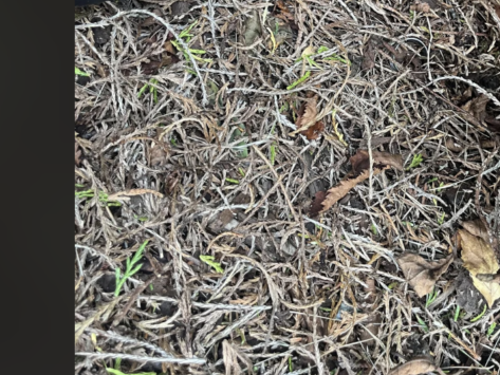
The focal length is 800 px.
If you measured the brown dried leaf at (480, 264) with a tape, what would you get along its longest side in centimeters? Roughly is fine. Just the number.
7
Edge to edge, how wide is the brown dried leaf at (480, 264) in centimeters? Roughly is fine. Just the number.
3
